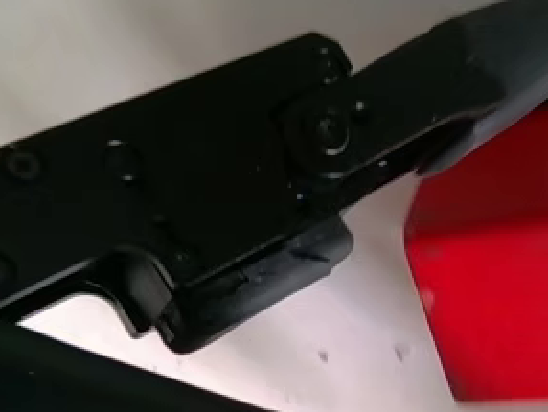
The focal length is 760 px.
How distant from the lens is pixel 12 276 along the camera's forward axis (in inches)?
3.17

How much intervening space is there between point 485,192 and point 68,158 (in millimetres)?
80

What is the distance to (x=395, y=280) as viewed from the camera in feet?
0.660

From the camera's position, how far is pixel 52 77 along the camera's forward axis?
0.680 feet

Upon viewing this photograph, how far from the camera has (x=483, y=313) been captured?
137 mm

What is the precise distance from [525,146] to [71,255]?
9.8 cm

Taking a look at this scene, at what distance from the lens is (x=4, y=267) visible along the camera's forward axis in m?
0.081

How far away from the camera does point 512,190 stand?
135 millimetres

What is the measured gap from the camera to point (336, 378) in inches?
8.97

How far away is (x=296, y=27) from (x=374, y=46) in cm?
1.8

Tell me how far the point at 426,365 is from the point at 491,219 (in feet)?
0.306

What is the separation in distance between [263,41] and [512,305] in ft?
0.280

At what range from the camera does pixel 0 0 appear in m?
0.201

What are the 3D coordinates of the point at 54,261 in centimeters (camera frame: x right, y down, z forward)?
(-2.2, 0.6, 8.2)

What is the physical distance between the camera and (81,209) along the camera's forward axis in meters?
0.084

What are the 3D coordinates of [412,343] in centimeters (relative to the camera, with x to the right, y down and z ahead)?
(4.0, 3.9, 21.0)

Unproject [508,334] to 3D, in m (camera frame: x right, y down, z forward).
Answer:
(0.045, 0.024, 0.138)

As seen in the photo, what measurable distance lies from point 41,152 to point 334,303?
13.9 cm
